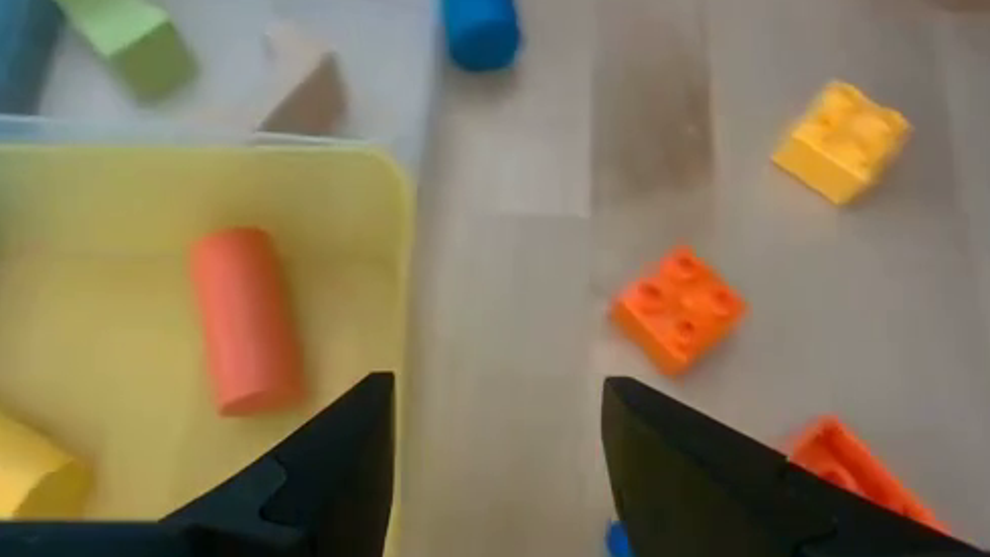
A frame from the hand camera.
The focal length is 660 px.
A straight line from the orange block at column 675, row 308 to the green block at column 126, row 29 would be 23.4 cm long.
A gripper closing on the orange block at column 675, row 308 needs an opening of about 3.5 cm.
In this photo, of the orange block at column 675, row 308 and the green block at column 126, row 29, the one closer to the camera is the orange block.
